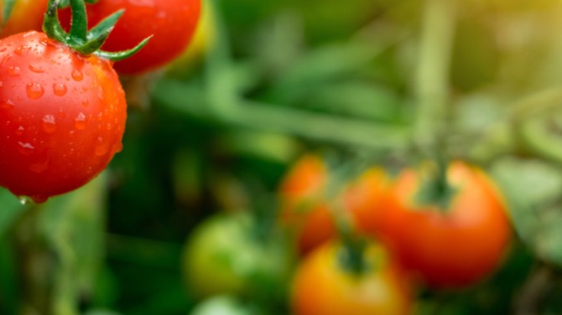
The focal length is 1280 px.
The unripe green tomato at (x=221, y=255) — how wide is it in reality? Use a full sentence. Edge to edge, the unripe green tomato at (x=221, y=255) spans 1.2 in.
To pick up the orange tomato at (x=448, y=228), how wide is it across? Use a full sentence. The real-world width of the orange tomato at (x=448, y=228) is close to 1.5 in.
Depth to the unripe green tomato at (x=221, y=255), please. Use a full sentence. The unripe green tomato at (x=221, y=255) lies at roughly 15.4 in from the camera.
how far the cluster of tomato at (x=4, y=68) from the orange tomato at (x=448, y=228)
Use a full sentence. distance from the cluster of tomato at (x=4, y=68) to the orange tomato at (x=448, y=228) is roughly 8.2 in
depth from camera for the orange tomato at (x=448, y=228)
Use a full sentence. From where the picture was taken, the orange tomato at (x=448, y=228) is about 14.8 in away.
